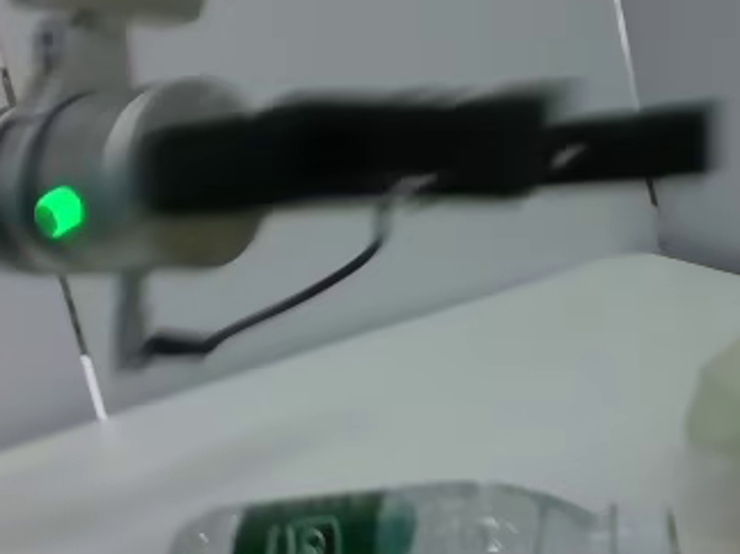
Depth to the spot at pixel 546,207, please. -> 37.6 inches
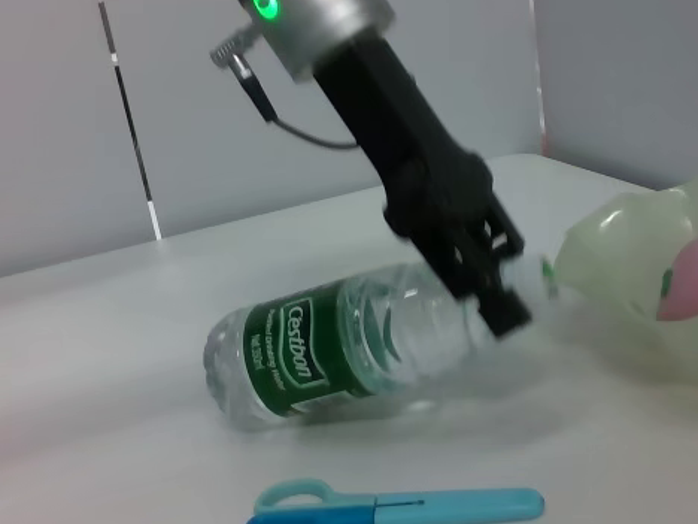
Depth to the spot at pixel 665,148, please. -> 29.1 inches
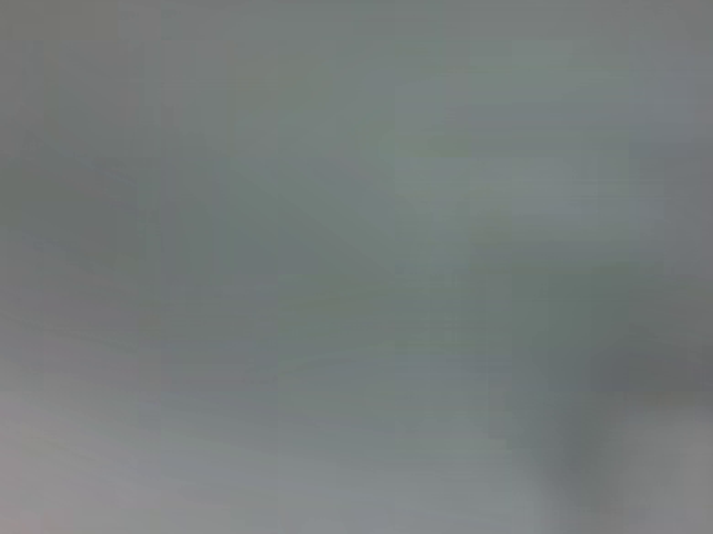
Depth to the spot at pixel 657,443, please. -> 9.6 inches
